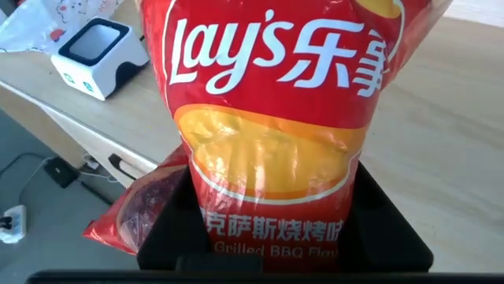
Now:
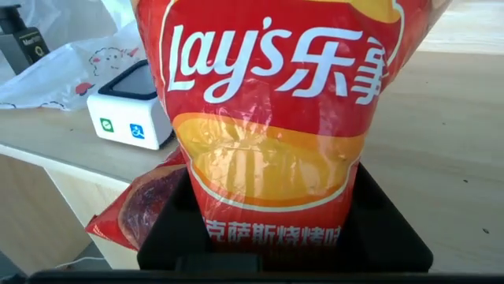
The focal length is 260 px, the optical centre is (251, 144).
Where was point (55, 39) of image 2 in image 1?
out of view
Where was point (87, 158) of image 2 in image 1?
[58, 102]
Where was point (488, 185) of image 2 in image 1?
hidden
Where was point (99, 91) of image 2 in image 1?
[59, 51]
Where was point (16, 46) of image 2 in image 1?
out of view
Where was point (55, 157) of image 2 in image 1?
[37, 99]
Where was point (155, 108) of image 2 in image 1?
[96, 73]
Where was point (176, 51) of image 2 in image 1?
moved
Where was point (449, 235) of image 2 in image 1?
hidden
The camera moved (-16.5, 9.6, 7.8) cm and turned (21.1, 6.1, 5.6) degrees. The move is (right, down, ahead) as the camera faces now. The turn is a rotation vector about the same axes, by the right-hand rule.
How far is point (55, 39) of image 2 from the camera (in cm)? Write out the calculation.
In image 1: out of view, so can't triangulate
Depth ≈ 49.1 cm
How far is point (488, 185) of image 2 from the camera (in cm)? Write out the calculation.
In image 1: hidden, so can't triangulate
Depth ≈ 20.9 cm
